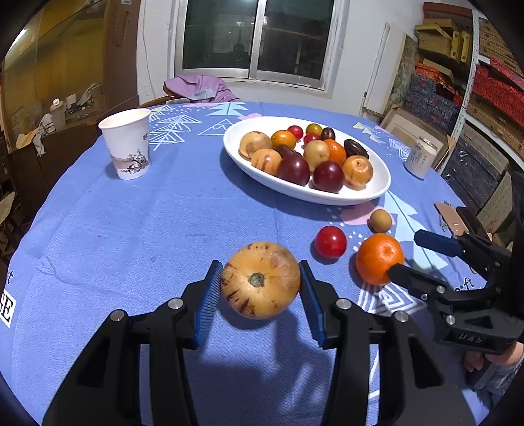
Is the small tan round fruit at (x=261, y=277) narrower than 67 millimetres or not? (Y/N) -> Y
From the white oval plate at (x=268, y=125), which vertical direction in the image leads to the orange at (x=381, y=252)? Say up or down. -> Down
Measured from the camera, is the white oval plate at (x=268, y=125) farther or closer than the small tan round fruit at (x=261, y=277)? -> Farther
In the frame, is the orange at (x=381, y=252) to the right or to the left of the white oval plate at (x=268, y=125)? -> Right
